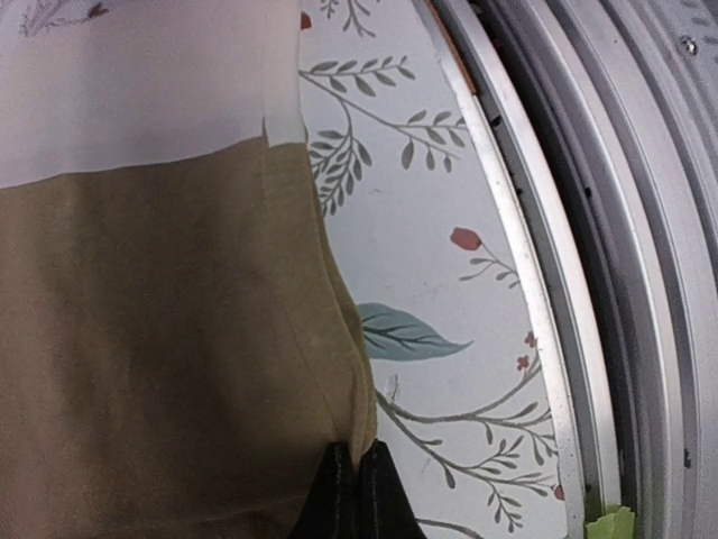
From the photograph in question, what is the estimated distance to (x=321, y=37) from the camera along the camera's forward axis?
10.7 centimetres

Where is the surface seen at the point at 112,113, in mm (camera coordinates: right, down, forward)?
(-82, -51, 104)

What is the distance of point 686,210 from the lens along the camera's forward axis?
0.101 metres

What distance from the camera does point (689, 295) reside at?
9.9 cm

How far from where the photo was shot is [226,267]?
9.7 cm

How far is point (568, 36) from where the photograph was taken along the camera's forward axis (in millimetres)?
108

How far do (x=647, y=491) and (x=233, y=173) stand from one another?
0.625 feet

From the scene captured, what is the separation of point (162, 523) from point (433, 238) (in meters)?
0.119

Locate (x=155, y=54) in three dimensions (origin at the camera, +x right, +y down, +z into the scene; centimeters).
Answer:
(-7.0, -7.3, 10.7)

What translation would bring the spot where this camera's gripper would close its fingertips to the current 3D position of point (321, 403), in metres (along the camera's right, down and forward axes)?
(-0.009, -0.016, 0.000)

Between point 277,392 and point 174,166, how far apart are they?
70 mm

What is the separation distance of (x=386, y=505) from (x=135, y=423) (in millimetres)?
74

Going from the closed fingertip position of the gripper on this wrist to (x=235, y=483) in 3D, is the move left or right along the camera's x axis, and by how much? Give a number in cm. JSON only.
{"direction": "left", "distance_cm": 3.4}

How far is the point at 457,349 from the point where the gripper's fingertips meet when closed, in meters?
0.040

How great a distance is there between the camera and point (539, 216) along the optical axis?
0.401ft

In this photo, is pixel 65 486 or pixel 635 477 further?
pixel 635 477

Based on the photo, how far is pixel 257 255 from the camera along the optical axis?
3.84 inches

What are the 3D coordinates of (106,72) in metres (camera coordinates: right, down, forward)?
(-0.092, -0.070, 0.108)

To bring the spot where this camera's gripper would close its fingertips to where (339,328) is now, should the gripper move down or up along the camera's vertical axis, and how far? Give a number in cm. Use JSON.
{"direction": "up", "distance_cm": 3.5}

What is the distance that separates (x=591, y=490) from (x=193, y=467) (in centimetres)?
14.4

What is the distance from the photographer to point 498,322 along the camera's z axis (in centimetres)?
9.9

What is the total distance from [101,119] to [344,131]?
8.5cm

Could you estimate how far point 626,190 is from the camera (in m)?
0.102
